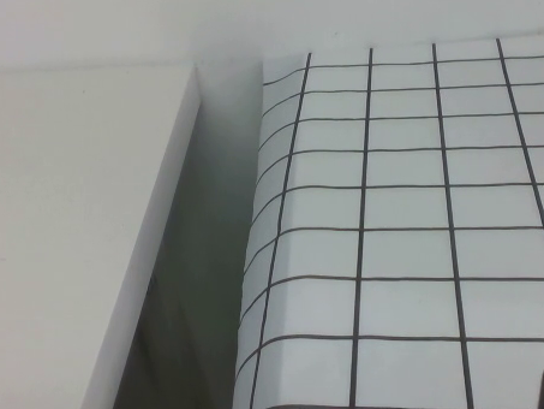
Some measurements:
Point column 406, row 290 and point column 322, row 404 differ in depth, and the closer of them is point column 322, row 404.
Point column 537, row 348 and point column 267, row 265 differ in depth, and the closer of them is point column 537, row 348.
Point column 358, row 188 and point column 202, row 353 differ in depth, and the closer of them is point column 358, row 188.
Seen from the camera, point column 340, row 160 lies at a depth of 46 centimetres.
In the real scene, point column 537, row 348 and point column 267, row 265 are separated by 15 centimetres, point to point.
